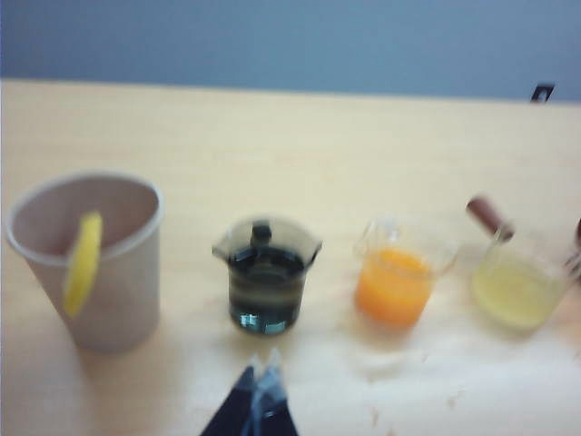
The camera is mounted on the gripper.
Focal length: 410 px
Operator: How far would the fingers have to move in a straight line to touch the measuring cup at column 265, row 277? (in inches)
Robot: 6.0 inches.
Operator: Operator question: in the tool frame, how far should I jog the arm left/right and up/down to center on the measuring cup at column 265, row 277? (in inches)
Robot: 0.5 inches left and 2.8 inches down.
